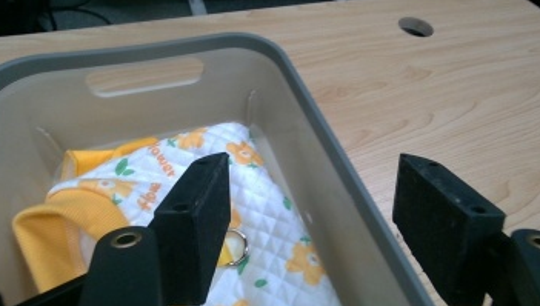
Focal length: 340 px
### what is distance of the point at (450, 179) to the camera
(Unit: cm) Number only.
8.3

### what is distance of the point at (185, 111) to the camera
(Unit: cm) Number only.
28.5

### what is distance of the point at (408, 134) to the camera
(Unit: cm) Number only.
32.7

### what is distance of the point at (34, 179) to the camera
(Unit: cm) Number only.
23.2

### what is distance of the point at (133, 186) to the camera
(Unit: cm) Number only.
20.8

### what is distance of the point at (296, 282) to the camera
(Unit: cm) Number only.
19.6

